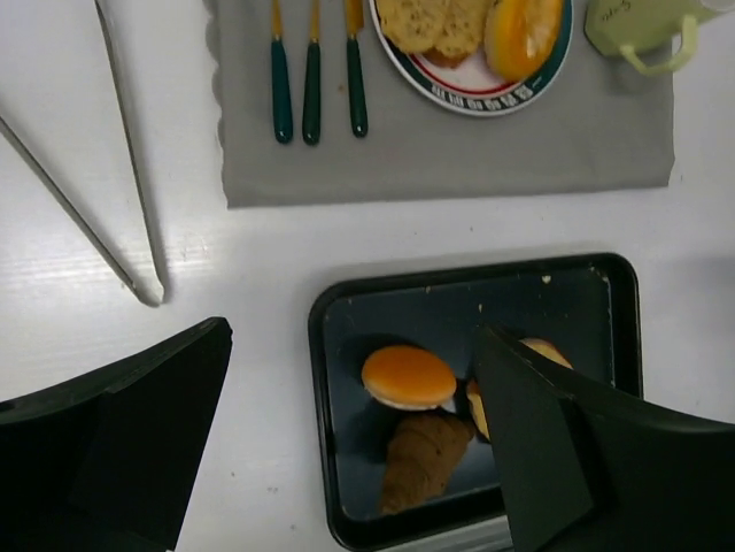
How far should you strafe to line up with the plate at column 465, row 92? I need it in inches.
Looks like 4 in right.

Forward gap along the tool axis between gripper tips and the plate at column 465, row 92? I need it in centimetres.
Roughly 30 cm ahead of the tips.

